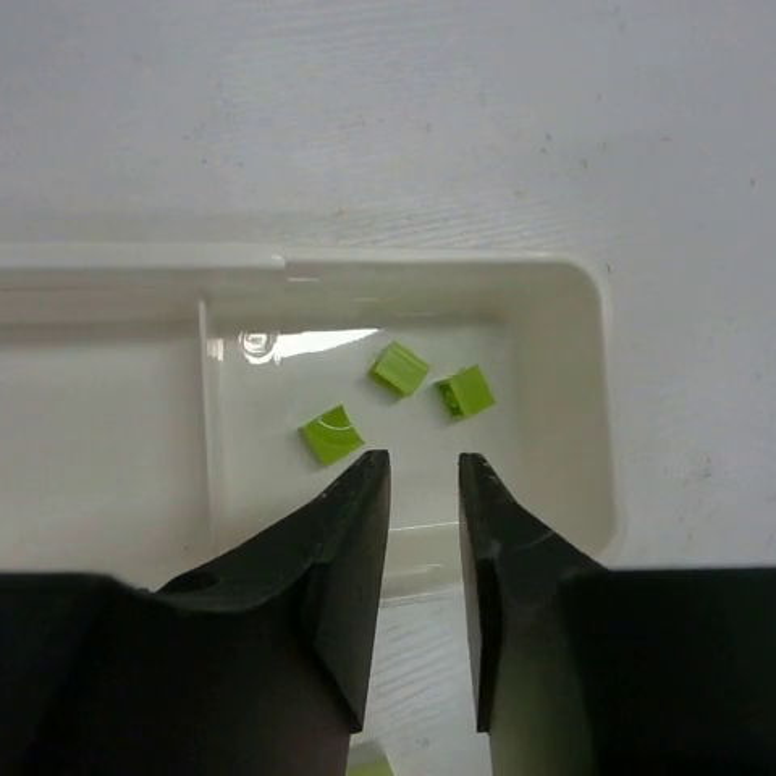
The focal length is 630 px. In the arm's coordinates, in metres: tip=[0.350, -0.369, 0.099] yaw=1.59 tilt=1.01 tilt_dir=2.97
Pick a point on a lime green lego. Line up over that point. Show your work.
Lime green lego: pixel (332, 437)
Going straight down, the gripper lands at: (375, 463)
Gap right in the picture ~ -0.017 m
Gap up in the picture ~ 0.009 m
Picture right, in the arm's axes = (cos(yaw), sin(yaw)) = (cos(1.59), sin(1.59)) = (-0.019, 1.000)
Picture up, in the arm's axes = (-sin(yaw), cos(yaw)) = (-1.000, -0.019)
Move = gap right * picture right + gap up * picture up = -0.017 * (-0.019, 1.000) + 0.009 * (-1.000, -0.019) = (-0.009, -0.017) m
Target = tip + move = (0.350, -0.369) + (-0.009, -0.017) = (0.341, -0.386) m
Length of the move = sqrt((-0.009)**2 + (-0.017)**2) = 0.019 m
Lined up to begin with (within 0.02 m)? 0.019 < 0.02, so yes
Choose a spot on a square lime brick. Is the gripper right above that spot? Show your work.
Square lime brick: pixel (464, 392)
Going straight down, the gripper lands at: (375, 463)
Gap right in the picture ~ 0.029 m
Gap up in the picture ~ 0.025 m
Picture right, in the arm's axes = (cos(yaw), sin(yaw)) = (cos(1.59), sin(1.59)) = (-0.019, 1.000)
Picture up, in the arm's axes = (-sin(yaw), cos(yaw)) = (-1.000, -0.019)
Move = gap right * picture right + gap up * picture up = 0.029 * (-0.019, 1.000) + 0.025 * (-1.000, -0.019) = (-0.026, 0.029) m
Target = tip + move = (0.350, -0.369) + (-0.026, 0.029) = (0.324, -0.340) m
Length of the move = sqrt((-0.026)**2 + 0.029**2) = 0.039 m
Lined up (within 0.02 m)? 0.039 >= 0.02, so no
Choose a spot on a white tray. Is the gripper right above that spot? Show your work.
White tray: pixel (126, 387)
Going straight down, the gripper lands at: (375, 463)
Gap right in the picture ~ -0.083 m
Gap up in the picture ~ 0.026 m
Picture right, in the arm's axes = (cos(yaw), sin(yaw)) = (cos(1.59), sin(1.59)) = (-0.019, 1.000)
Picture up, in the arm's axes = (-sin(yaw), cos(yaw)) = (-1.000, -0.019)
Move = gap right * picture right + gap up * picture up = -0.083 * (-0.019, 1.000) + 0.026 * (-1.000, -0.019) = (-0.024, -0.083) m
Target = tip + move = (0.350, -0.369) + (-0.024, -0.083) = (0.326, -0.452) m
Length of the move = sqrt((-0.024)**2 + (-0.083)**2) = 0.086 m
Lined up (within 0.02 m)? 0.086 >= 0.02, so no
